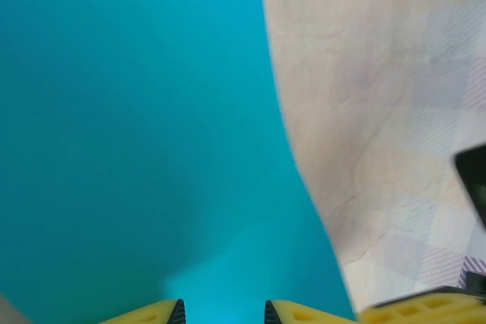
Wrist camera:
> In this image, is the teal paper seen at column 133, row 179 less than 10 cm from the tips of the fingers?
Yes
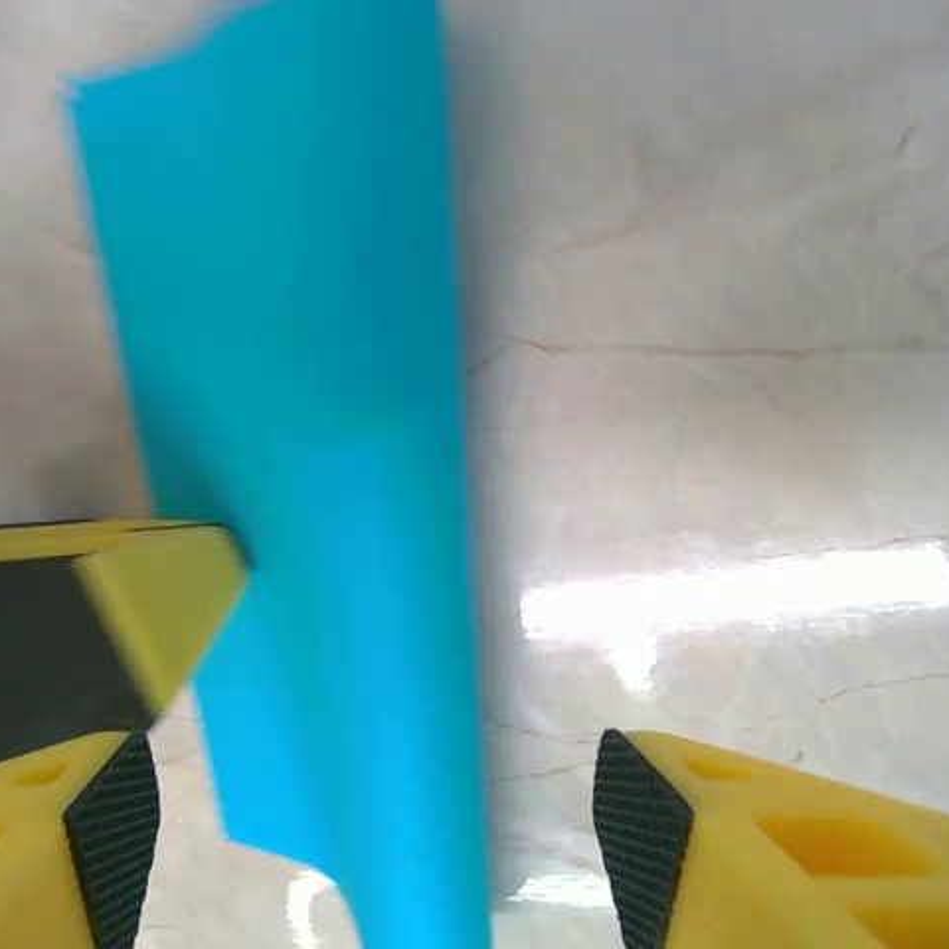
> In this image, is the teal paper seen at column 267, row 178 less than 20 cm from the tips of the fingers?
Yes
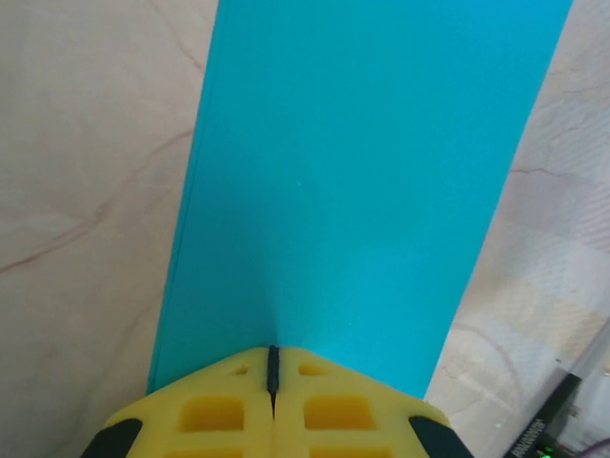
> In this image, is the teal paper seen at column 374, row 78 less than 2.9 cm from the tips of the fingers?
No
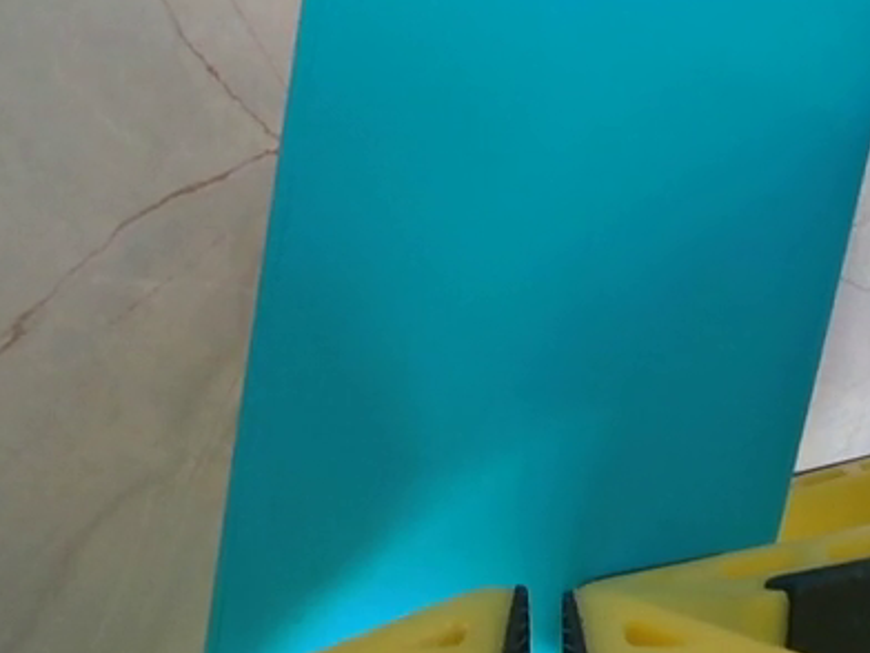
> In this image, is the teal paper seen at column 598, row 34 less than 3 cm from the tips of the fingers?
No
